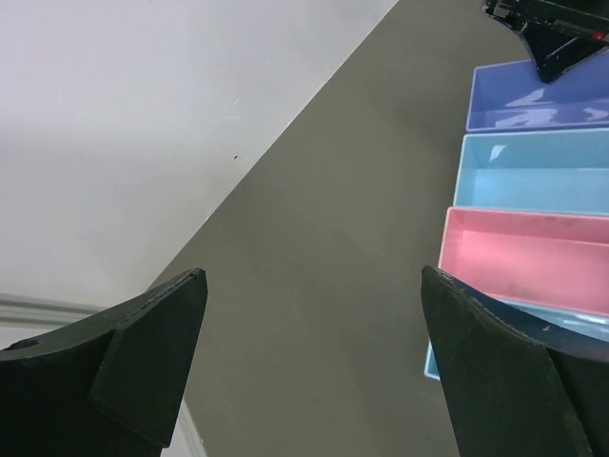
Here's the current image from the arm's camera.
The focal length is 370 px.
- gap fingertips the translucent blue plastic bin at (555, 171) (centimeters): 32.3
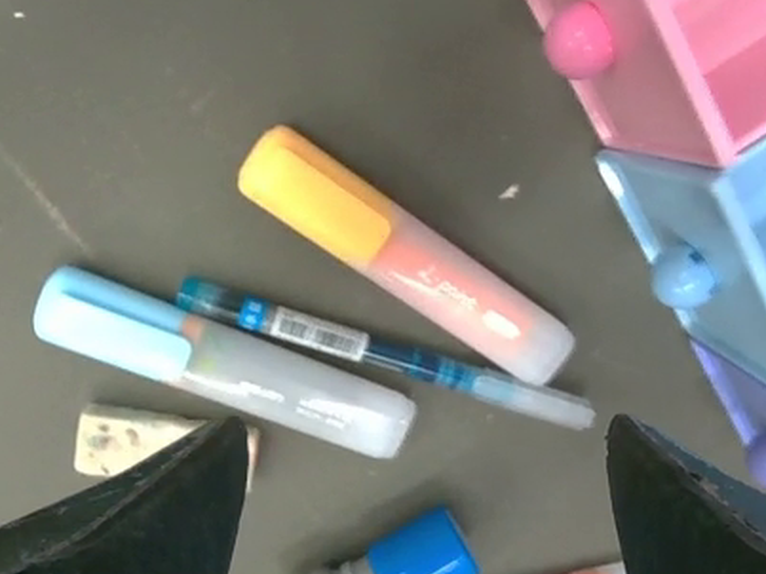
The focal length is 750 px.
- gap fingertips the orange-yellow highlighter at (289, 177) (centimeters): 9.8
